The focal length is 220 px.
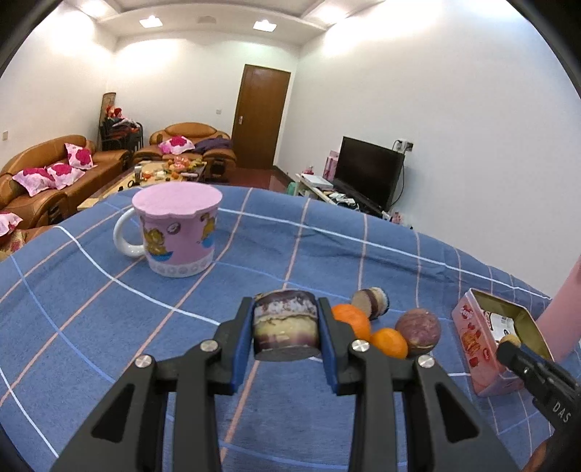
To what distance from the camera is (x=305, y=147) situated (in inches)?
120.92

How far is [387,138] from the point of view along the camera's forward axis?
156.0 centimetres

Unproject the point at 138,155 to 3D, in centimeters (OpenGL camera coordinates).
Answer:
(-202.9, 130.0, -243.9)

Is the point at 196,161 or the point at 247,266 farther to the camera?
the point at 196,161

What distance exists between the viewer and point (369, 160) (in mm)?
1585

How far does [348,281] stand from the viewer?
0.269m

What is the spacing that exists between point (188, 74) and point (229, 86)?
82.2cm

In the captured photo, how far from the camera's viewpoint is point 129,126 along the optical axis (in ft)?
8.502

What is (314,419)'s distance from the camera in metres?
0.123

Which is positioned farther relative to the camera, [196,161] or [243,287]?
[196,161]

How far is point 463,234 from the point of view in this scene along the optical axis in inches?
39.20

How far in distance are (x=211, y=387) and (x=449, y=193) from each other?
4.995 feet

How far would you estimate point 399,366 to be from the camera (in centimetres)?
6.6

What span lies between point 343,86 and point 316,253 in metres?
2.679

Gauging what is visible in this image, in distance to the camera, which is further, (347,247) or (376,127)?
(376,127)

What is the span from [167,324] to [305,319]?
137 millimetres

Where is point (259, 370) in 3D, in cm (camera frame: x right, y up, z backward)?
(-1.9, -9.5, -15.4)
